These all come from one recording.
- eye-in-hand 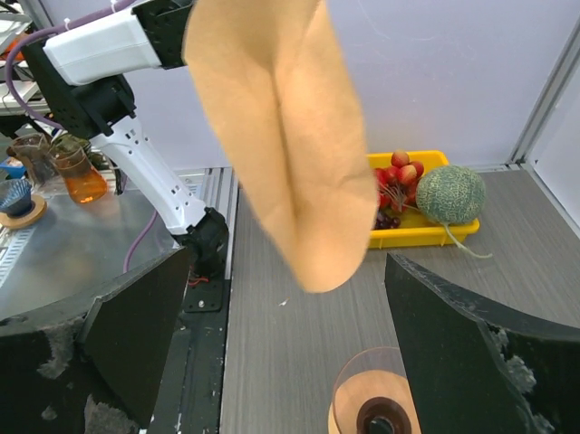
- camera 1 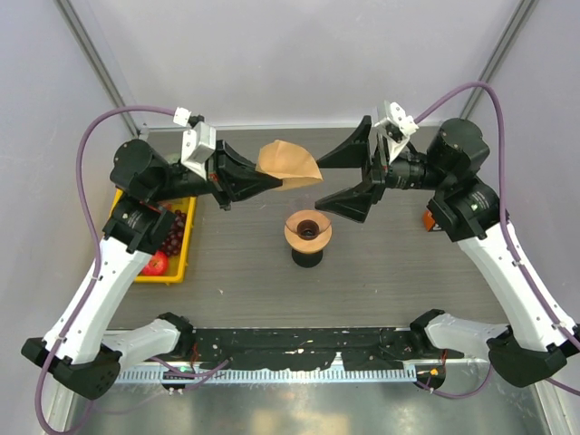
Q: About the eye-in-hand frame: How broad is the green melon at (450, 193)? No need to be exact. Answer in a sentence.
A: For the green melon at (450, 193), the width is 12 centimeters.
